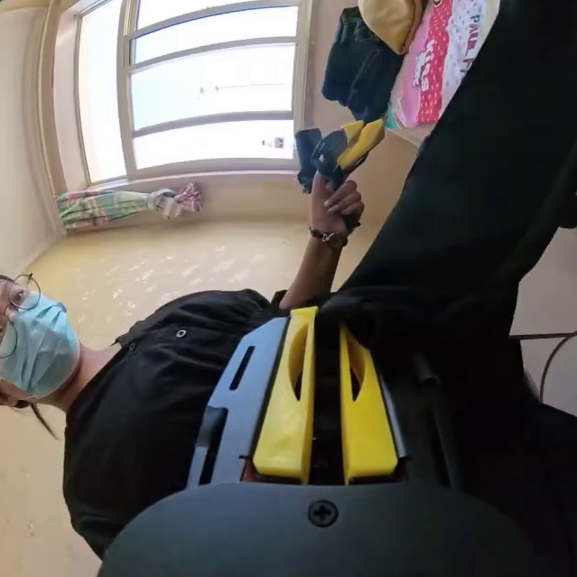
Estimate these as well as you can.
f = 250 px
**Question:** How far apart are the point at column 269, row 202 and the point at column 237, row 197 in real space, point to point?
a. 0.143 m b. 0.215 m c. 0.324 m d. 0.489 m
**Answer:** b

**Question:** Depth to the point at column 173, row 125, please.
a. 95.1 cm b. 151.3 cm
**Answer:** b

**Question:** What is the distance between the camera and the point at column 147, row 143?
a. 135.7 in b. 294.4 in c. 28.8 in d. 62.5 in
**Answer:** d

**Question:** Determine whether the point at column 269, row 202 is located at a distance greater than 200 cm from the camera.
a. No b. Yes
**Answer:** a

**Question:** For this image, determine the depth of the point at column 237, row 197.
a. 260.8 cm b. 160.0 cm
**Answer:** b

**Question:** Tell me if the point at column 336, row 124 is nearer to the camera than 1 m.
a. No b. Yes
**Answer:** a

